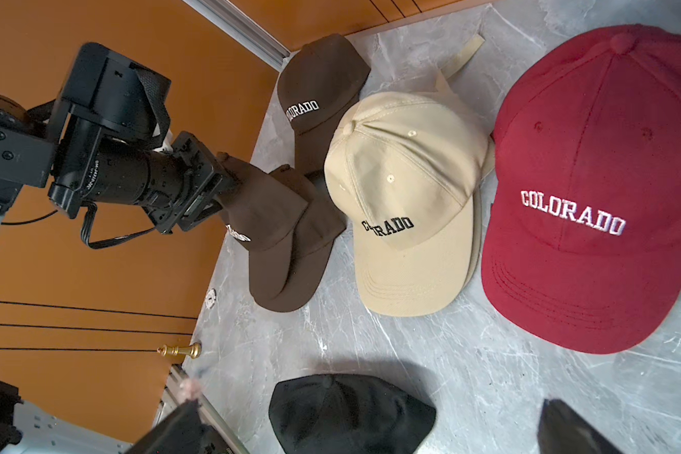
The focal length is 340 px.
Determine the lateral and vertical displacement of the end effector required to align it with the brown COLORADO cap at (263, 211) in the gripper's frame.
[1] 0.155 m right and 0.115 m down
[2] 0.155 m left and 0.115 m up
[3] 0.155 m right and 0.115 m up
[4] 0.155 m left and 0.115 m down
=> [4] 0.155 m left and 0.115 m down
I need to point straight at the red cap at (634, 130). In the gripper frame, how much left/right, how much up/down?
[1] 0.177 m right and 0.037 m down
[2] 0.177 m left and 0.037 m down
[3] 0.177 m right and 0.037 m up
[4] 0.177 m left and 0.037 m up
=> [3] 0.177 m right and 0.037 m up
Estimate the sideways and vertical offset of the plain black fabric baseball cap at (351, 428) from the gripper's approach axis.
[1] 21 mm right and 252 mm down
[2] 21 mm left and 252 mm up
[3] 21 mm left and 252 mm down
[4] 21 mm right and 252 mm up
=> [3] 21 mm left and 252 mm down
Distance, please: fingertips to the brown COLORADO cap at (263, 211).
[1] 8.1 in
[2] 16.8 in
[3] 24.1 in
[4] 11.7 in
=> [2] 16.8 in
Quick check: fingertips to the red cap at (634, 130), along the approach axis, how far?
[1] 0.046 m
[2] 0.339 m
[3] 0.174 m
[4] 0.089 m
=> [3] 0.174 m
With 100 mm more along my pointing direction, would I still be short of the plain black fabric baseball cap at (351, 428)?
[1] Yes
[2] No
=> [1] Yes
